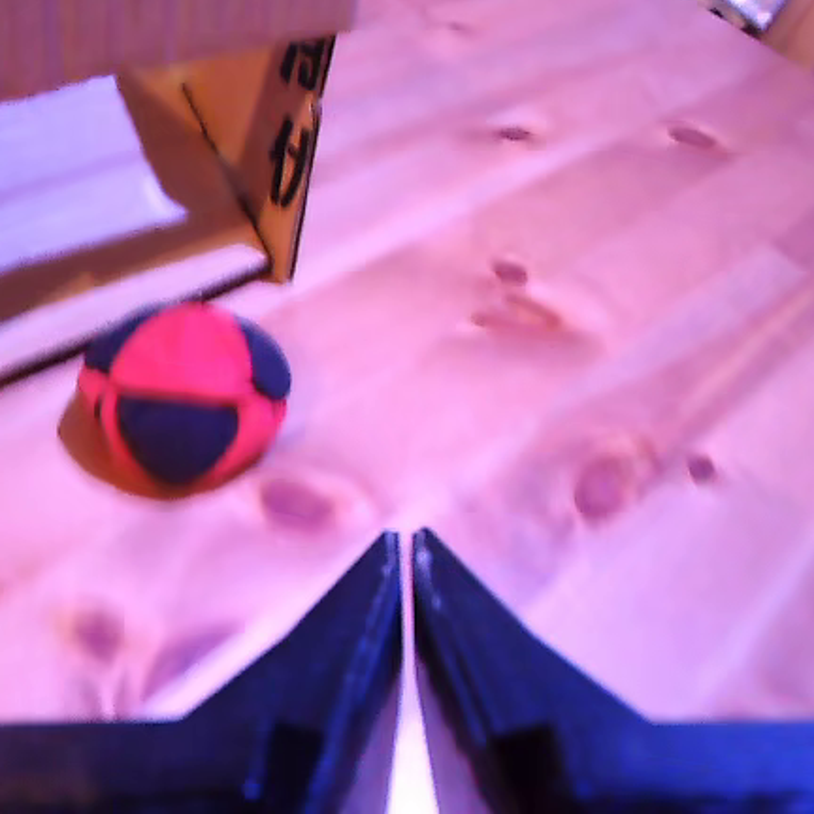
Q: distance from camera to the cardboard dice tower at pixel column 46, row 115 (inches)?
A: 11.5 inches
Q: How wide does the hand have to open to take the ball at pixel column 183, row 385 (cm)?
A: 5.9 centimeters
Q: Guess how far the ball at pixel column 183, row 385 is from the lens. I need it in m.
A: 0.246 meters
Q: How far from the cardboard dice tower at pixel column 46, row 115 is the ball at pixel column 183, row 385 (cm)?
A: 11.6 centimeters
